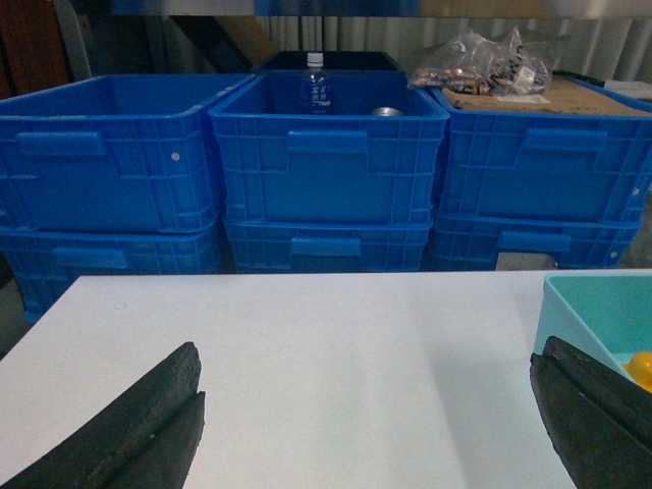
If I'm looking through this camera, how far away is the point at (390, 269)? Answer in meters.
0.648 meters
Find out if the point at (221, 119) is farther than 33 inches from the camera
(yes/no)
No
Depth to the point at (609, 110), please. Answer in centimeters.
64.2 centimeters
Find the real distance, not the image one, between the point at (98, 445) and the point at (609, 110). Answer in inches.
30.8 inches
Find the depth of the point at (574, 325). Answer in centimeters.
34.9 centimeters
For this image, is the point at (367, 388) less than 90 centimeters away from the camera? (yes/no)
Yes
